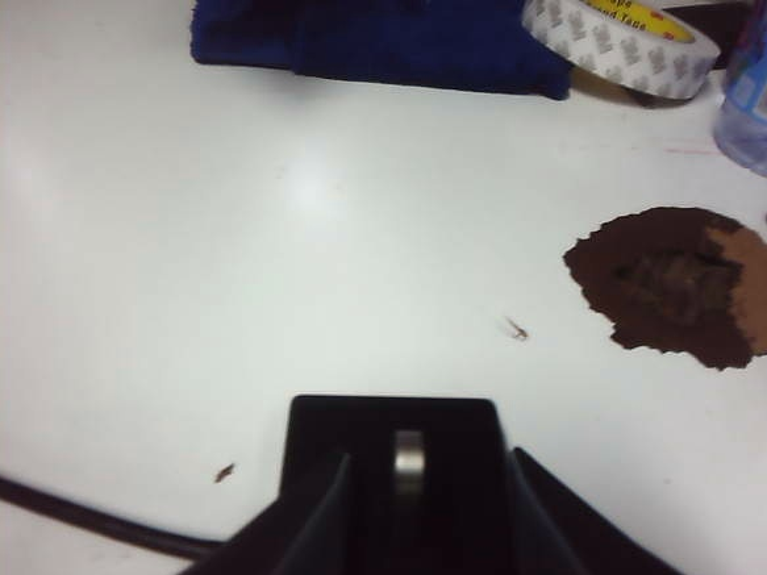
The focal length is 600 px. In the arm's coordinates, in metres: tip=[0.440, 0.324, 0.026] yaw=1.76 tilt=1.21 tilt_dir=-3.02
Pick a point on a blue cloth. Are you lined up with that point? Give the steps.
Blue cloth: at (465, 45)
Going straight down, the gripper lands at: (359, 556)
Offset right in the picture ≈ 0.034 m
Offset up in the picture ≈ 0.241 m
Picture right, in the arm's axes = (cos(yaw), sin(yaw)) = (cos(1.76), sin(1.76)) = (-0.188, 0.982)
Picture up, in the arm's axes = (-sin(yaw), cos(yaw)) = (-0.982, -0.188)
Move = offset right × picture right + offset up × picture up = 0.034 × (-0.188, 0.982) + 0.241 × (-0.982, -0.188) = (-0.243, -0.012) m
Target = tip + move = (0.440, 0.324) + (-0.243, -0.012) = (0.197, 0.312) m
Distance to move = √((-0.243)² + (-0.012)²) = 0.243 m
Lined up (within 0.02 m)? 0.243 ≥ 0.02, so no
